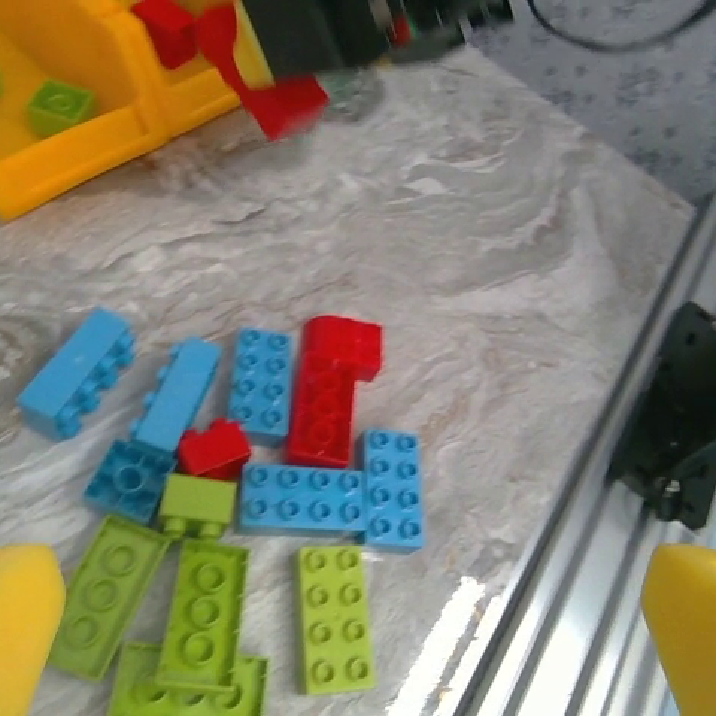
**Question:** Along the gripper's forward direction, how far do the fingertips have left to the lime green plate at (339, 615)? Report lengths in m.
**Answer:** Roughly 0.125 m.

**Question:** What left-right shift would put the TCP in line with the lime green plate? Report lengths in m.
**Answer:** 0.004 m to the left.

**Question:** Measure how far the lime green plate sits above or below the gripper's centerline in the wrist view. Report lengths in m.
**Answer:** Shift 0.153 m down to line up.

